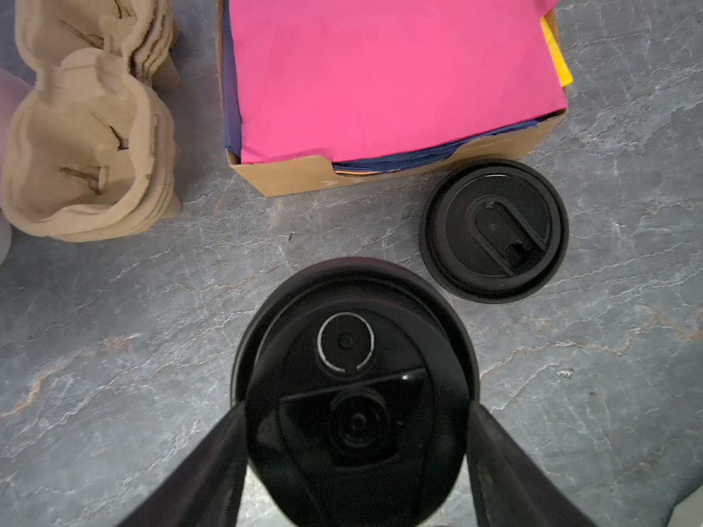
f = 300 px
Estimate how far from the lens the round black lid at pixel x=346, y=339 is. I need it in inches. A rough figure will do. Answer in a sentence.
It's 4 in away.
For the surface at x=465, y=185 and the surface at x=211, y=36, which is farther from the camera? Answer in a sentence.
That would be the surface at x=211, y=36.
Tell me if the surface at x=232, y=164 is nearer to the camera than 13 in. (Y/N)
Y
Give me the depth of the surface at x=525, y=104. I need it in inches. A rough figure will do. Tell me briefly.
Estimated at 7 in.
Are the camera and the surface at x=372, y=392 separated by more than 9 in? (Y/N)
N
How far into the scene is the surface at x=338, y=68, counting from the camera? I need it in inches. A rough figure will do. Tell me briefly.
Estimated at 8 in.
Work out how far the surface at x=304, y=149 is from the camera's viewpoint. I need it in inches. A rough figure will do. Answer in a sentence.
I'd estimate 7 in.
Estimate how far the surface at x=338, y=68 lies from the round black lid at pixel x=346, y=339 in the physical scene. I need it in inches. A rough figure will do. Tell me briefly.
Roughly 7 in.
